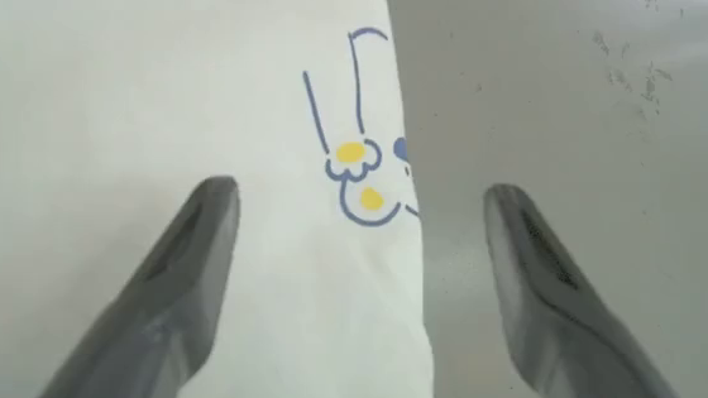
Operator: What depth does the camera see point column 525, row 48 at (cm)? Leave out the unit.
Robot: 74.6
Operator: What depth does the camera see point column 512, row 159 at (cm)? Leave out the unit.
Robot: 71.5
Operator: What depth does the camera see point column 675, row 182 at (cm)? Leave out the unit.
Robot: 88.8
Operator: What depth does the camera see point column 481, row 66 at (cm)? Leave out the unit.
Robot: 70.3
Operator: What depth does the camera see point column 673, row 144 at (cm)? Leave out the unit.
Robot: 89.4
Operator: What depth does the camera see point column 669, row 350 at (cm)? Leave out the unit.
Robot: 84.7
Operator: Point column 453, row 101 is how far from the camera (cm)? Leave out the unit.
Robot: 67.5
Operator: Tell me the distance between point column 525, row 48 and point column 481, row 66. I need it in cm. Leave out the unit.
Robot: 8.2
